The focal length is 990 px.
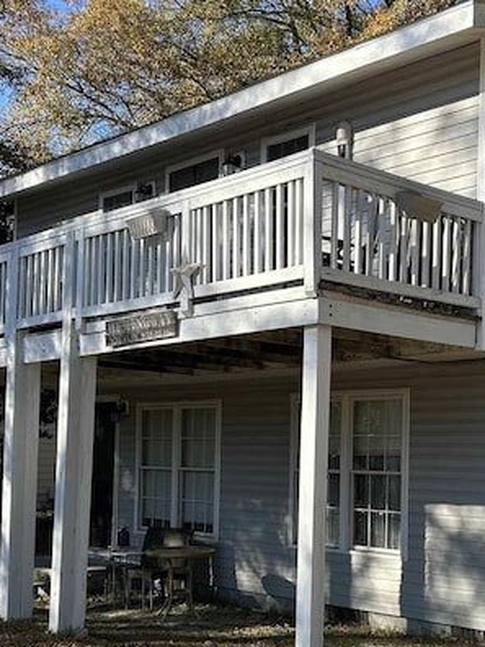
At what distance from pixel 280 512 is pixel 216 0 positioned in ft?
47.4

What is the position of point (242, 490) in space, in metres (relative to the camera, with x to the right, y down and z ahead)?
(0.00, 2.12, 12.49)

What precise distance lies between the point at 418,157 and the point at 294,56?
14.3m

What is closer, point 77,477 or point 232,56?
point 77,477

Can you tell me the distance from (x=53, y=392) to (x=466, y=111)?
13874 millimetres

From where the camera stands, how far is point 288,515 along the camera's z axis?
463 inches

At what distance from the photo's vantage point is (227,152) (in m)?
12.1

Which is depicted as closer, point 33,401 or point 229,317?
point 229,317

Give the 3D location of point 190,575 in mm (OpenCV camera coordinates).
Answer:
(-616, 2973, 11613)

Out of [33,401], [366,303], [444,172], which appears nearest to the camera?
[366,303]

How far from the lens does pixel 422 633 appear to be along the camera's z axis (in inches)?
394

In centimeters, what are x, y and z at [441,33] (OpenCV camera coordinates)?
(178, -256, 895)

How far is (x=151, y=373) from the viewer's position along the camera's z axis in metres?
12.6

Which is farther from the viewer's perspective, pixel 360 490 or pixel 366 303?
pixel 360 490

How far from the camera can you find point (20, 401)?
438 inches

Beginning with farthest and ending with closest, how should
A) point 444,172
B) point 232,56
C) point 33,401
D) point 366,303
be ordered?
point 232,56, point 33,401, point 444,172, point 366,303

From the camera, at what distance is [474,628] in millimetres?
9459

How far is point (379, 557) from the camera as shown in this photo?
1055 cm

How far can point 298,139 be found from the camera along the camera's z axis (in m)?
11.3

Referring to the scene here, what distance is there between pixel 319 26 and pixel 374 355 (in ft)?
47.7

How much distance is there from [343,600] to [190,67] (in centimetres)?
1551

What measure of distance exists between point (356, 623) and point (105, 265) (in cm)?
469

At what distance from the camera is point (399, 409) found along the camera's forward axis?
420 inches
